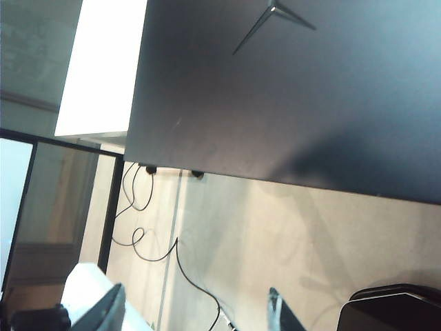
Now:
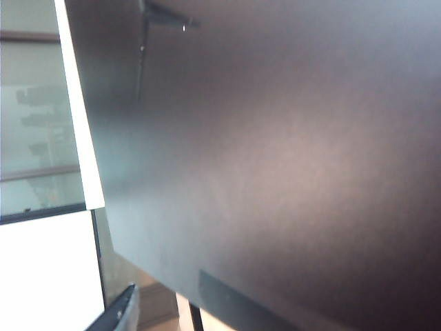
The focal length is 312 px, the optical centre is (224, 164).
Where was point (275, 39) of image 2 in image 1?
[360, 50]
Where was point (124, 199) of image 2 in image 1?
[171, 118]
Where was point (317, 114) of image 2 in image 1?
[368, 81]
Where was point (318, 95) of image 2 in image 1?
[372, 75]
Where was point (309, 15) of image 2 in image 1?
[379, 47]
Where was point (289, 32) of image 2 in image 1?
[368, 50]
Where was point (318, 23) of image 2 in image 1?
[381, 51]
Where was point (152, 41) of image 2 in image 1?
[269, 24]
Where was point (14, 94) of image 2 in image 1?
out of view
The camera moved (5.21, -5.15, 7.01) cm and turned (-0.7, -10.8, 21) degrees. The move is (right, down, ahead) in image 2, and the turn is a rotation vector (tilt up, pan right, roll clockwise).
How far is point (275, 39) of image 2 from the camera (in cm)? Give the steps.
Match in image 1: (360, 50)
Lens distortion: small
Corrected for the turn = (360, 50) rotated by (0.7, 10.8, -21) degrees = (378, -22)
Parallax in x = 378 - 275 = 103 px
Pixels from centre = 378 - 224 = 154 px
Depth = (focal length · move right - pixels from centre · move ahead) / parallax = (312 · 5.21 - 154 · 7.01) / 103 = (1625.52 - 1079.54) / 103 = 545.98 / 103 = 5.3 cm
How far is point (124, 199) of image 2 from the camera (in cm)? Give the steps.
Match in image 1: (171, 118)
Lens distortion: small
Corrected for the turn = (171, 118) rotated by (0.7, 10.8, -21) degrees = (216, 126)
Parallax in x = 216 - 124 = 92 px
Pixels from centre = 216 - 224 = -8 px
Depth = (focal length · move right - pixels from centre · move ahead) / parallax = (312 · 5.21 - (-8) · 7.01) / 92 = (1625.52 - (-56.08)) / 92 = 1681.6 / 92 = 18.3 cm
